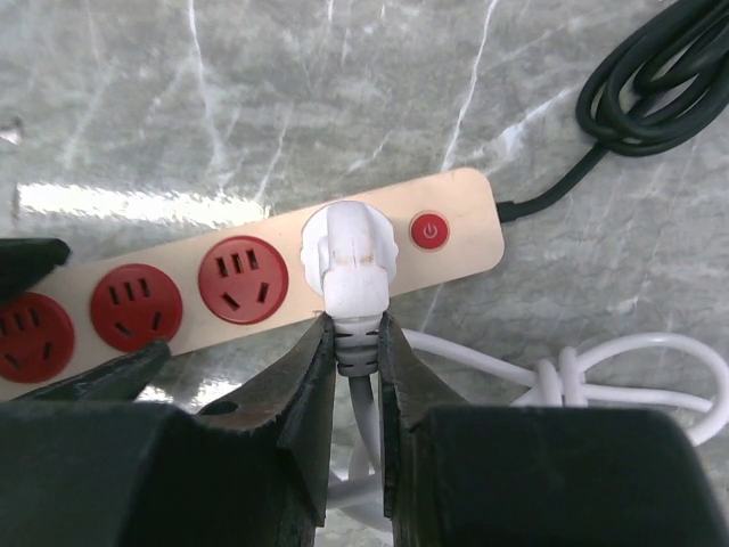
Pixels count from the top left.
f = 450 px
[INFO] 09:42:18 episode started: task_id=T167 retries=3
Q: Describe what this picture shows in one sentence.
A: A dark gripper holds a white plug at a beige power strip with red sockets and a red power button, on a grey marbled surface with a coiled black cord and a bundled white cable nearby.
Q: What depth would a depth sensor at the camera report for the point at (411, 332)? Reply in plain English.
A: Somewhere near 22 cm.
Q: closest to cam between the white plug at (347, 256) and the beige power strip at (286, 275)? Reply in plain English.
A: Closer: the white plug
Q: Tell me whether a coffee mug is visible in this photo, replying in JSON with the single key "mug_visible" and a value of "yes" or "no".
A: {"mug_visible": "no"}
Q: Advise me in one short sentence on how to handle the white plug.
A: Grip it firmly by its body and pull it straight out rather than tugging on the cable.
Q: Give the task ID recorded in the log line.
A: T167
